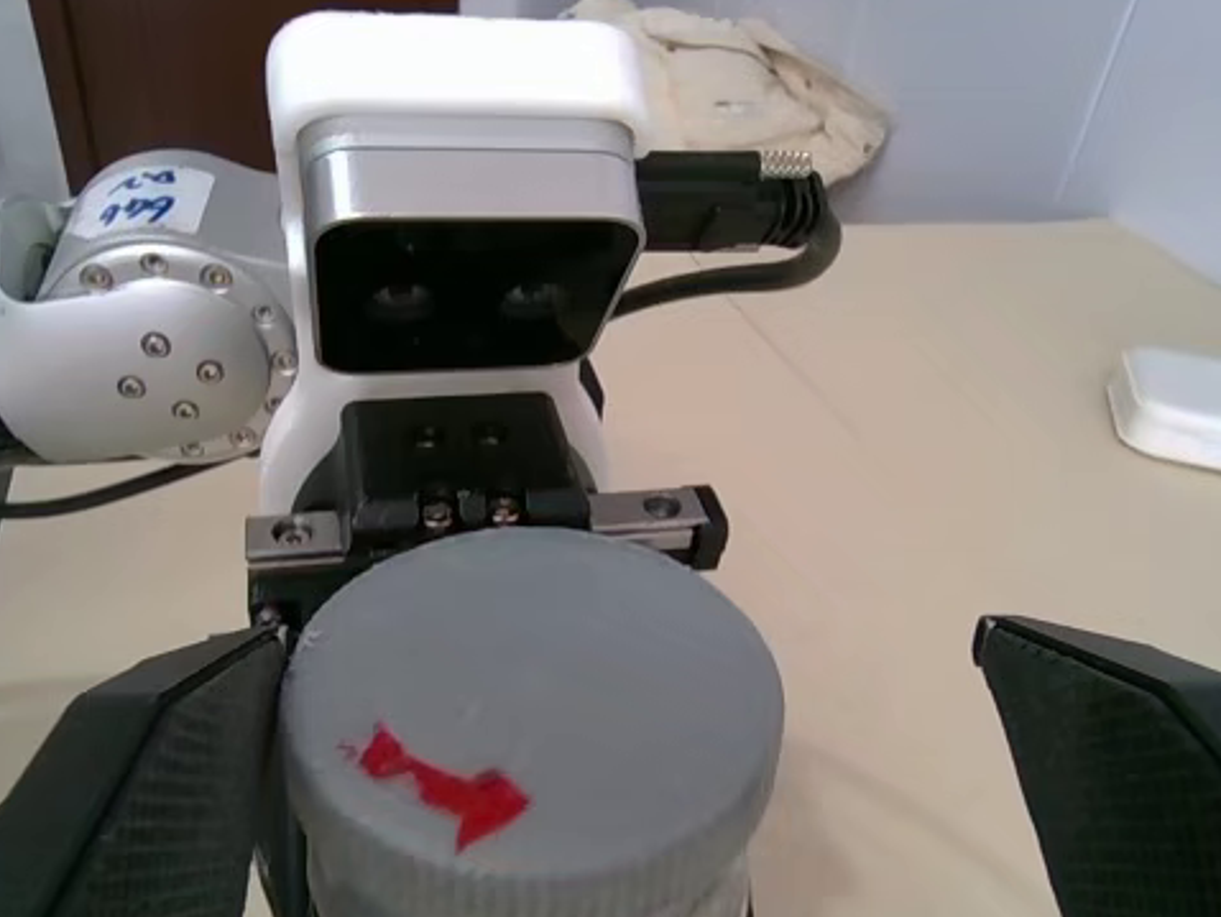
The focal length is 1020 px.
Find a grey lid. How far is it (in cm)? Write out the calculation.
Position in the image: (573, 665)
Edges: (284, 733), (780, 733)
Size in pixels = 780 - 284 = 496 px
Actual size: about 4.5 cm
Depth = focal length * actual size / size in pixels = 1020 * 4.5 / 496 = 9.3 cm
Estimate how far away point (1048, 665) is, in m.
0.09
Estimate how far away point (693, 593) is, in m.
0.11
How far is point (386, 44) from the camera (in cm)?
11.8
